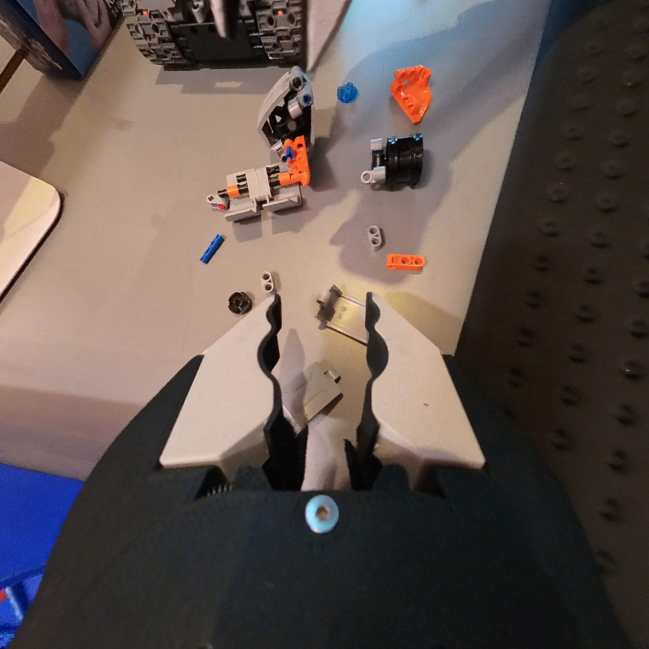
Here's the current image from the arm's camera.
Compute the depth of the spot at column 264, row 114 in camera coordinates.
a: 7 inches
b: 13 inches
a
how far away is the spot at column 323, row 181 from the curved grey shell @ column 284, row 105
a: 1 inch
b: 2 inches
b
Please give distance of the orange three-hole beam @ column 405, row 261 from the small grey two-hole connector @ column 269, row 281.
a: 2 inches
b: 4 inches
b
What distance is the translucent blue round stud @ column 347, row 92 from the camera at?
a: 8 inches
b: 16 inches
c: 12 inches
a
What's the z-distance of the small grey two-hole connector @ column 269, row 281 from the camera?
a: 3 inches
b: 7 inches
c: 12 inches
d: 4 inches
b
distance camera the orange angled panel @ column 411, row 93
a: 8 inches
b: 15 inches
a
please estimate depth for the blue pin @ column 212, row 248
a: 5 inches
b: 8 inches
b
